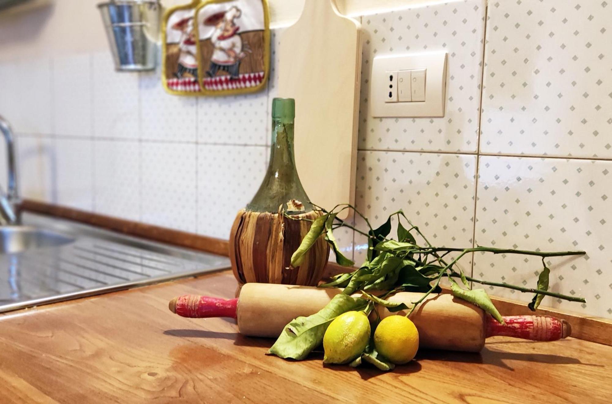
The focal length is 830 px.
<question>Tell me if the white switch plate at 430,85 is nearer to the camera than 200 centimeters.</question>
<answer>yes</answer>
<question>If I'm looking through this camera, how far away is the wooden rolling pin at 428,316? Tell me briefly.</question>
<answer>Roughly 97.7 centimeters.</answer>
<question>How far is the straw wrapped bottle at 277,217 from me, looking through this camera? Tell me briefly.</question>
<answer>About 107.1 centimeters.</answer>
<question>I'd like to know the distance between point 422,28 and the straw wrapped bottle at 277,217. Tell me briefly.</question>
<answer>Looks like 34.4 centimeters.</answer>
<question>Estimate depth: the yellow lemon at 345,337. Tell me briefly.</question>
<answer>93.8 centimeters, roughly.</answer>
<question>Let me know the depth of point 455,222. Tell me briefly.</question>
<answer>115.3 centimeters from the camera.</answer>
